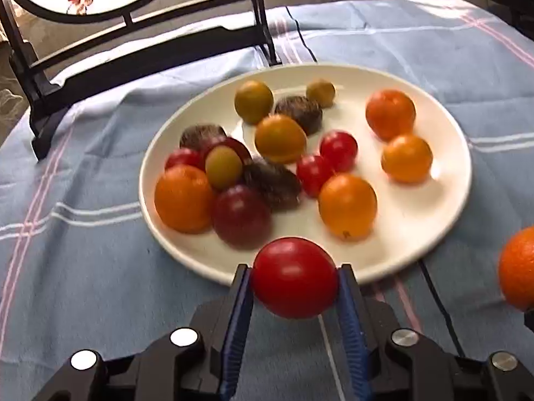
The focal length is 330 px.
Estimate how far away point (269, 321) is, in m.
0.188
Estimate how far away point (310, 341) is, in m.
0.177
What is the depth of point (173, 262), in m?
0.220
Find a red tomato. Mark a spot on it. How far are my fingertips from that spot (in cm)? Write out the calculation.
Where the fingertips would meet: pixel (292, 279), depth ≈ 13.1 cm
Red tomato: pixel (295, 277), depth ≈ 10.7 cm
Ahead = object depth − fingertip depth = 10.7 − 13.1 = -2.4 cm
Right of the fingertips ≈ 0.1 cm
Down from the fingertips ≈ -0.7 cm
Distance = √(ahead² + right² + down²) = √((-2.4)² + 0.1² + (-0.7)²) = 2.5 cm
